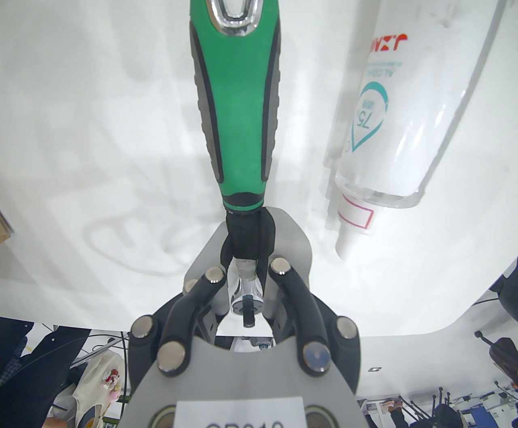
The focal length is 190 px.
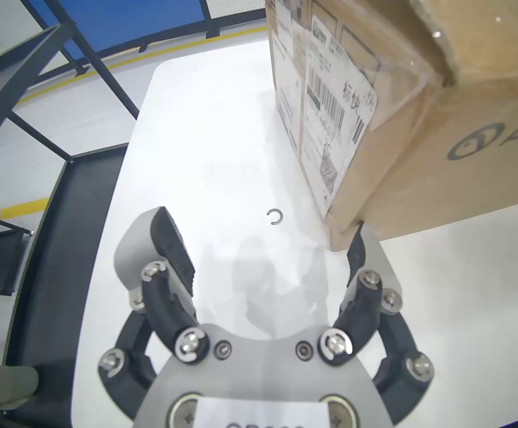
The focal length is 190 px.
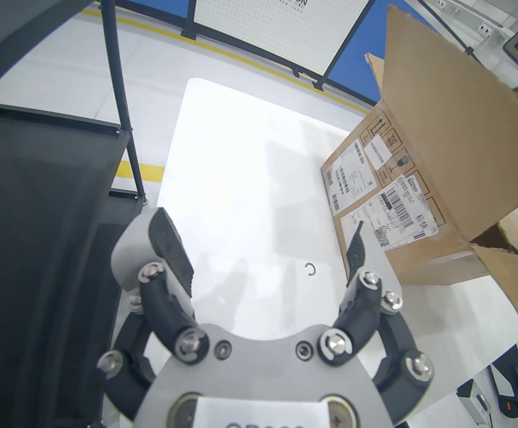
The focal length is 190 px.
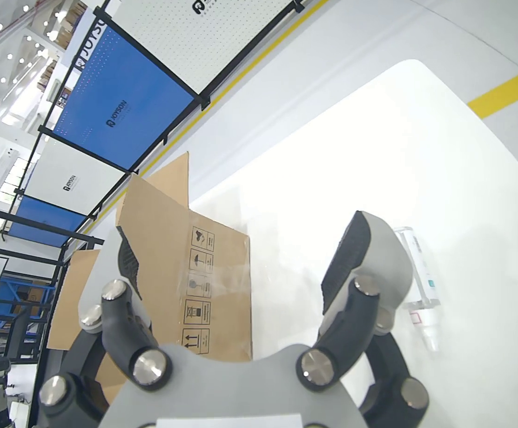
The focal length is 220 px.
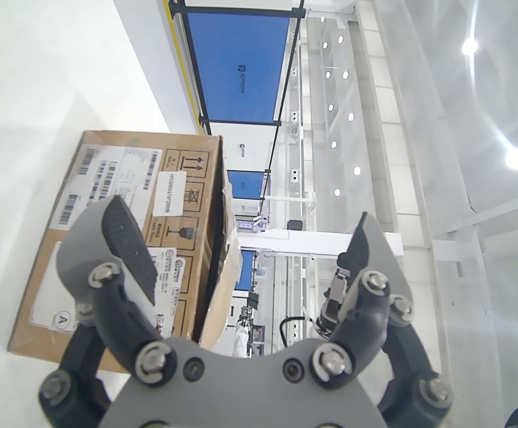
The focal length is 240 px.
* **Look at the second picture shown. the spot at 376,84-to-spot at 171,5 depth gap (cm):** 152
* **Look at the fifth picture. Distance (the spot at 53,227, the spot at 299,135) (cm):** 688
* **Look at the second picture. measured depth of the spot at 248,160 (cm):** 25
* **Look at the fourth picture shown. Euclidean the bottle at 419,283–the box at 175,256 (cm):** 30
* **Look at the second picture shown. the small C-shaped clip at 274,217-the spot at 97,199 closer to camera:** small C-shaped clip at 274,217
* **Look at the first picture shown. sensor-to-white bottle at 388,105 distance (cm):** 6
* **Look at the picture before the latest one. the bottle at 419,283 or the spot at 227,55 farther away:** spot at 227,55
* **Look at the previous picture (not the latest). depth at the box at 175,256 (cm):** 30
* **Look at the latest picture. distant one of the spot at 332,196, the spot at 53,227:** spot at 332,196
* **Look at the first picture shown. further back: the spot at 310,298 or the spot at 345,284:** spot at 345,284
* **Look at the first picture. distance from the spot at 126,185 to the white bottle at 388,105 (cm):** 14
